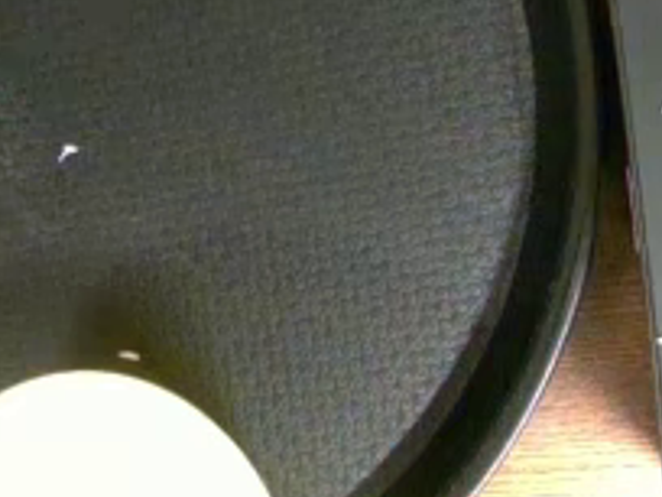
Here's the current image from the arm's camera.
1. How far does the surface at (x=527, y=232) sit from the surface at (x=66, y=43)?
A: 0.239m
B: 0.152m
B
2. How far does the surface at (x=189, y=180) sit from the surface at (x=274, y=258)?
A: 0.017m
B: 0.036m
B
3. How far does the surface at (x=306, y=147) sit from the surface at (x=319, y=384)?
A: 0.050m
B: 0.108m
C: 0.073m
C
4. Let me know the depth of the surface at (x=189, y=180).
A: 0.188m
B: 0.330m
B
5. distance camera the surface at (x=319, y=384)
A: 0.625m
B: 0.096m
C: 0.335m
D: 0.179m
C
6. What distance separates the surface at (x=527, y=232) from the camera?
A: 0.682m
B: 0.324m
B
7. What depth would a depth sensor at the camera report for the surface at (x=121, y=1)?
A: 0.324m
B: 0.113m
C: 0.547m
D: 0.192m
A
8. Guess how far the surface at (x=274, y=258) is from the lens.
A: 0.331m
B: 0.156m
A
